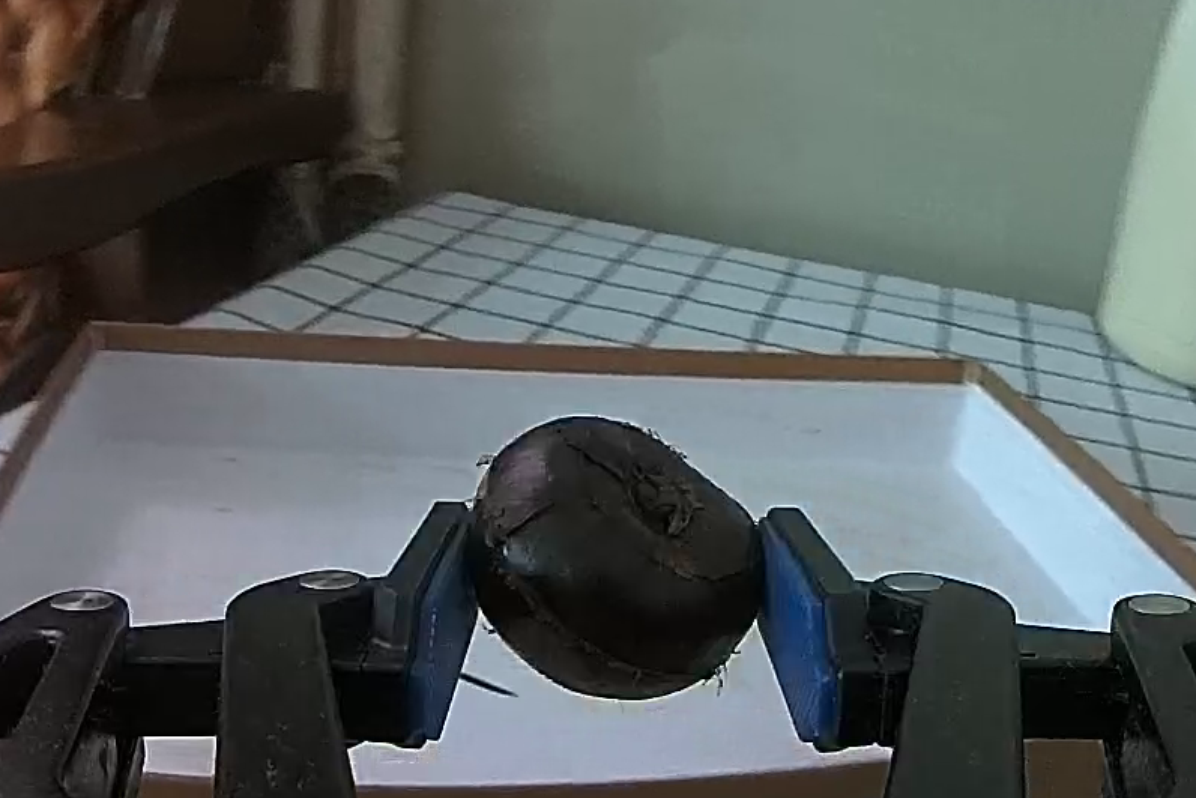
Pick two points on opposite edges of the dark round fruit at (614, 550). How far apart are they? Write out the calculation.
True size ≈ 3.2 cm
Opposite edges: (531, 663), (683, 459)
Size in pixels = √((683 - 531)² + (663 - 459)²) = 254 px
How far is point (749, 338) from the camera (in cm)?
54.9
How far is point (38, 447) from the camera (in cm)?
28.7
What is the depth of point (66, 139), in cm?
49.9
